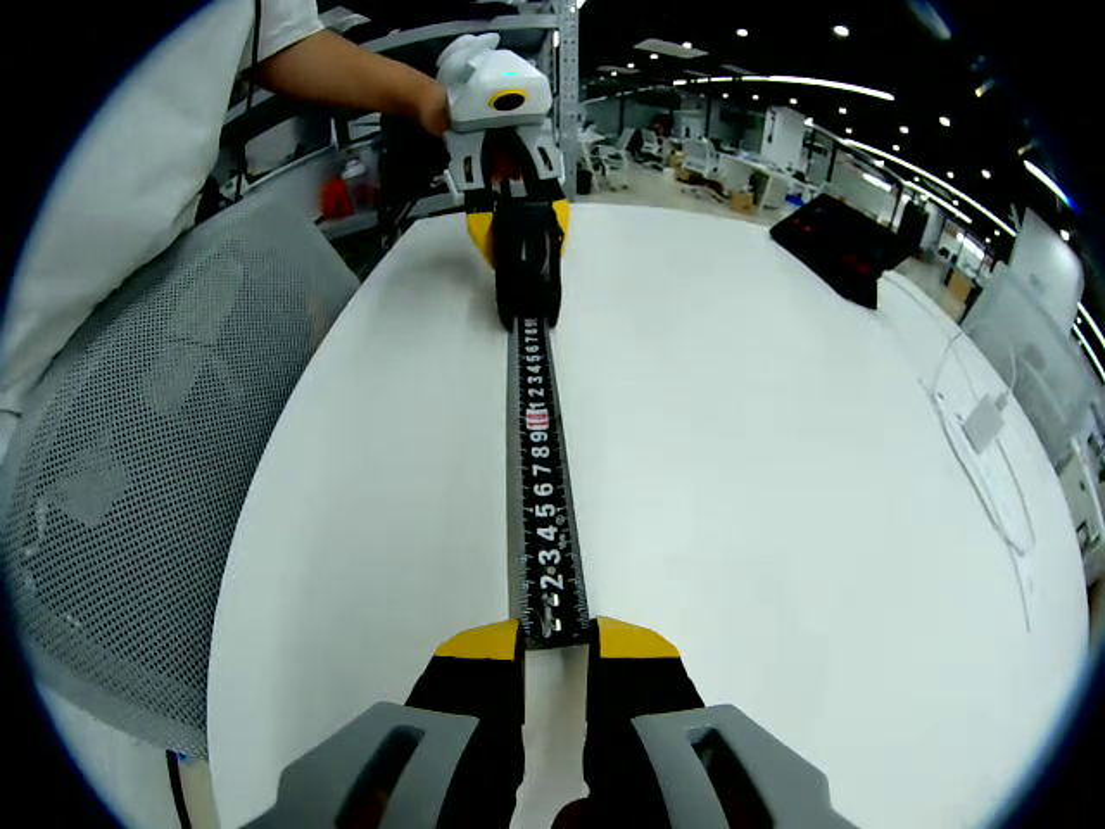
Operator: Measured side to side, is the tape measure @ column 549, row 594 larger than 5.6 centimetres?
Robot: No.
